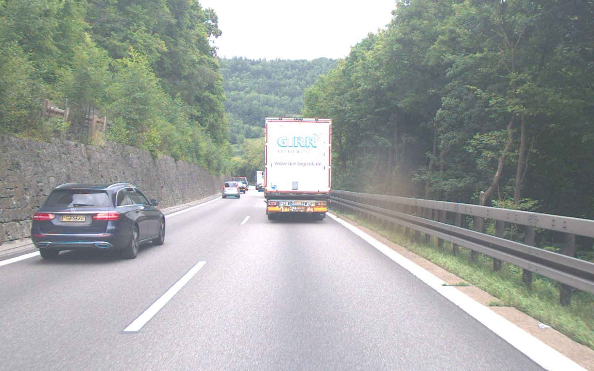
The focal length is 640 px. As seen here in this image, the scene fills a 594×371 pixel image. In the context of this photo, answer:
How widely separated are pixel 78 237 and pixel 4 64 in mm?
6826

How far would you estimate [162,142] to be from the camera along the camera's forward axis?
40.4m

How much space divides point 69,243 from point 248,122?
45.1 feet

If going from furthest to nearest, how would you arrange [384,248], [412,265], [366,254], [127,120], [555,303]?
[127,120]
[384,248]
[366,254]
[412,265]
[555,303]

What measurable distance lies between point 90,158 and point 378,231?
10660 millimetres

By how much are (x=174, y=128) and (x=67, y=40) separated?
1661cm

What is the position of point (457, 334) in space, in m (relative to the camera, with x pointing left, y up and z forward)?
(-1.69, -1.50, 6.77)

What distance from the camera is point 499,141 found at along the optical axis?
20.8m

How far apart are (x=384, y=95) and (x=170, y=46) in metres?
30.6

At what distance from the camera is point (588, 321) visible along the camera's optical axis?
7127mm

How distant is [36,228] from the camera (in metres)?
10.7

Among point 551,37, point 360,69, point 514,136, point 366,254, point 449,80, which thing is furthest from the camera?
point 360,69

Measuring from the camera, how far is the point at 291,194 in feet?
79.3

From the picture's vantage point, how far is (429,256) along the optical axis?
44.9ft

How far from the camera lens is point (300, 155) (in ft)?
79.5

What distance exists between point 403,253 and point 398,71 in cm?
1940

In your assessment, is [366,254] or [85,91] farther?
[85,91]

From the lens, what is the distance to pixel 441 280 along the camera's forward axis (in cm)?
1052

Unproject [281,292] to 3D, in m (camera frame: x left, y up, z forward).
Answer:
(0.23, -1.50, 9.50)

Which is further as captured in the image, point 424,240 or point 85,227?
point 424,240

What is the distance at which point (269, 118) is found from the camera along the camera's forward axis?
2422 centimetres

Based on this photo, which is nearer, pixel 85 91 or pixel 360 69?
pixel 85 91

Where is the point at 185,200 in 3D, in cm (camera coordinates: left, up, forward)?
(784, -99, 4574)
